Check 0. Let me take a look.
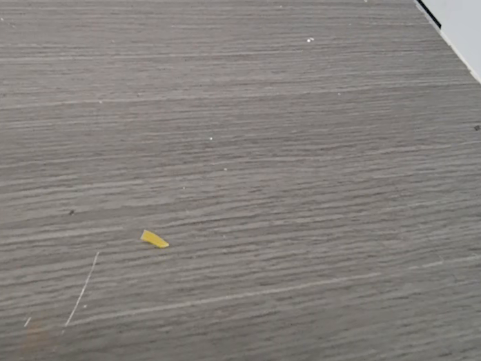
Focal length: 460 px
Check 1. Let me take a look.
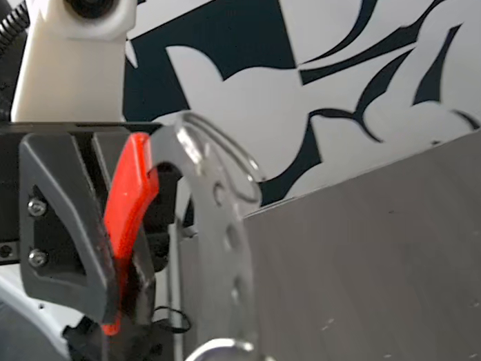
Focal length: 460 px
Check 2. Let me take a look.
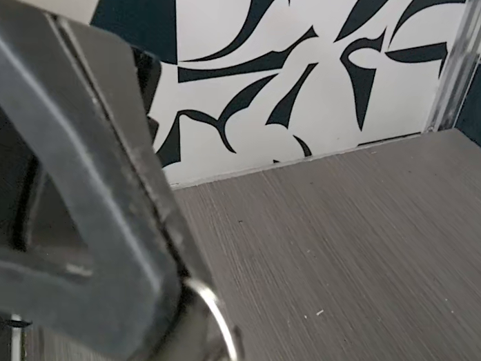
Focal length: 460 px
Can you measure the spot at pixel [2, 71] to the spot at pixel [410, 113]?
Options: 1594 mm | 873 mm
873 mm

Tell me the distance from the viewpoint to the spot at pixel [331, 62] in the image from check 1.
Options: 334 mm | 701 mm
701 mm

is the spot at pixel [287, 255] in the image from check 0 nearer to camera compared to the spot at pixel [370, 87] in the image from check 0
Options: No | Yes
Yes

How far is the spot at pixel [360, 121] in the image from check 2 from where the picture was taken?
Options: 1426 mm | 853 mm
853 mm

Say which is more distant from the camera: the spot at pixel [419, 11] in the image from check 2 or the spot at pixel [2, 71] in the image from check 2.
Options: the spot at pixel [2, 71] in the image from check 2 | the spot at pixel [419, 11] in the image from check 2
the spot at pixel [419, 11] in the image from check 2

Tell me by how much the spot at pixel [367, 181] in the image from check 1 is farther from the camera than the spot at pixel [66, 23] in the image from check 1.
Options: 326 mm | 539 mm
539 mm

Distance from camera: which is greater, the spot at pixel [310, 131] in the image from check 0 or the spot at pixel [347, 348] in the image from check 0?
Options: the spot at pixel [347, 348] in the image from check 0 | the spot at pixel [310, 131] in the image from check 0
the spot at pixel [310, 131] in the image from check 0

